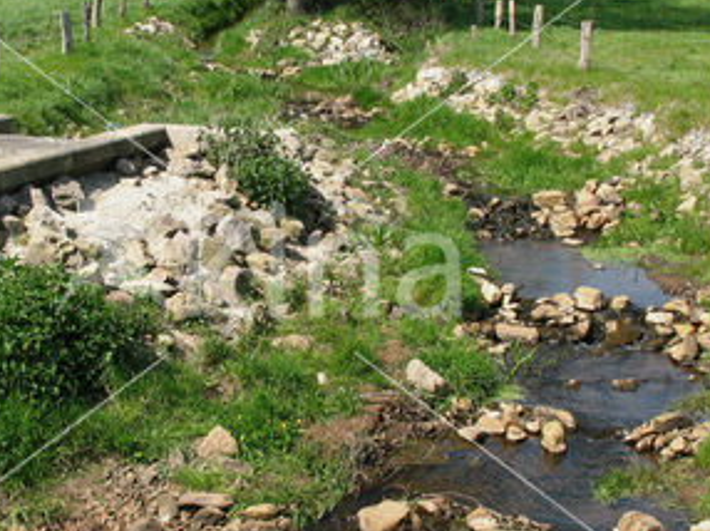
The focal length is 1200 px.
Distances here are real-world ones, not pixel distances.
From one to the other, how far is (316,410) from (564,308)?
14.6 ft

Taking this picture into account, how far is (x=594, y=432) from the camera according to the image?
11192mm

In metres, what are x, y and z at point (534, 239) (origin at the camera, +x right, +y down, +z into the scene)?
(2.65, -0.39, 18.02)

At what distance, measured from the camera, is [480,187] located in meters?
20.6

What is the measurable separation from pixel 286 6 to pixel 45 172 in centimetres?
2311

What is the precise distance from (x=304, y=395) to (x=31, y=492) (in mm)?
2796

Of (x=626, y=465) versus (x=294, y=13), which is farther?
(x=294, y=13)

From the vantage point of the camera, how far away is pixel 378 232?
50.1 ft

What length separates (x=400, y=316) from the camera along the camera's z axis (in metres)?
13.2

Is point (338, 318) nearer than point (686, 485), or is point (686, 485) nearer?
point (686, 485)

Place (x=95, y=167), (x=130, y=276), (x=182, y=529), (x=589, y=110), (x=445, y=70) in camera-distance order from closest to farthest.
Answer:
(x=182, y=529) < (x=130, y=276) < (x=95, y=167) < (x=589, y=110) < (x=445, y=70)

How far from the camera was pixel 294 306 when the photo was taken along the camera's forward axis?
12.7 m

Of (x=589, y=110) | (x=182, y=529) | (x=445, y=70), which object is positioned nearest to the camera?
(x=182, y=529)

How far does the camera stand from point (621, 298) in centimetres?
1476

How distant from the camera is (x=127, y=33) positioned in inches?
1185

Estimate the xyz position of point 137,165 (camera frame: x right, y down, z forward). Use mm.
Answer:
(-2598, -1202, 14157)

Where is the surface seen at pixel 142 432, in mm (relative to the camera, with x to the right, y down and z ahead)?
(-1803, 1423, 10061)

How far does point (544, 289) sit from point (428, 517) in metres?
6.55

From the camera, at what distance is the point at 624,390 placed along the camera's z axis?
12.2 m

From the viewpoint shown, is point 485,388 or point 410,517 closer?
point 410,517

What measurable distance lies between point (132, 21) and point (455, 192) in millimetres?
16824

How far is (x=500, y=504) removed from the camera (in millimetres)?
9712

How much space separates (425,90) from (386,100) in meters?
1.21
